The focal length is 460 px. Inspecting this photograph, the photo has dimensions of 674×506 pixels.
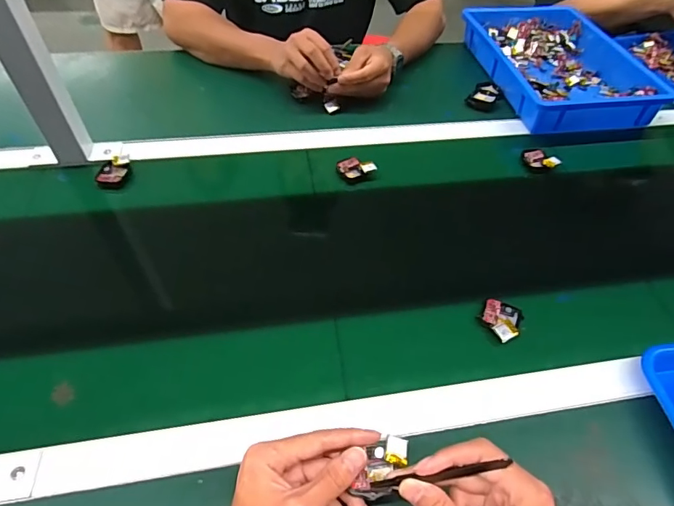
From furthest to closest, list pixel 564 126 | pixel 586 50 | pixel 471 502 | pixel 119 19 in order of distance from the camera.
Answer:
pixel 119 19, pixel 586 50, pixel 564 126, pixel 471 502

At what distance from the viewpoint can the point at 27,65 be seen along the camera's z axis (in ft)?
1.852

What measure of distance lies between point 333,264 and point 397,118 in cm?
26.2

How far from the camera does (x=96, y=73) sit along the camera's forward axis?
85.7 cm

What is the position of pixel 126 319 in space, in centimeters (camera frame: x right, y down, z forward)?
(-37.3, 12.0, 84.7)

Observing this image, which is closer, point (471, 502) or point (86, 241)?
point (471, 502)

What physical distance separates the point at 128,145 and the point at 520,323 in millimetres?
588

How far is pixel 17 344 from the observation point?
0.710m

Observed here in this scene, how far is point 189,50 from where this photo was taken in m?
0.858

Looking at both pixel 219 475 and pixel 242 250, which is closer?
pixel 219 475

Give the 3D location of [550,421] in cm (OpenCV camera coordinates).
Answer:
(20.3, 15.9, 41.4)

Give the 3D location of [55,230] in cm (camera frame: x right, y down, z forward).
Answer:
(-40.9, -3.3, 70.3)

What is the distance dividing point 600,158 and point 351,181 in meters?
0.416

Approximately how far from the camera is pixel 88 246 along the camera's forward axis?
29.82 inches

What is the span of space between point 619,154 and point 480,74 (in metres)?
0.293

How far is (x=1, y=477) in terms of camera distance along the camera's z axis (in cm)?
39.5

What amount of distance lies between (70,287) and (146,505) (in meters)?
0.484

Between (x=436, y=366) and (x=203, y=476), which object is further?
(x=436, y=366)

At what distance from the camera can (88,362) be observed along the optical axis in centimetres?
46.4

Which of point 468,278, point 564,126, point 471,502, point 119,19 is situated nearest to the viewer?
point 471,502

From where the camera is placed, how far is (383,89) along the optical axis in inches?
29.21

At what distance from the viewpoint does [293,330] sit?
1.561 feet

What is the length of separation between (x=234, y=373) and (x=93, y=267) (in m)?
0.459
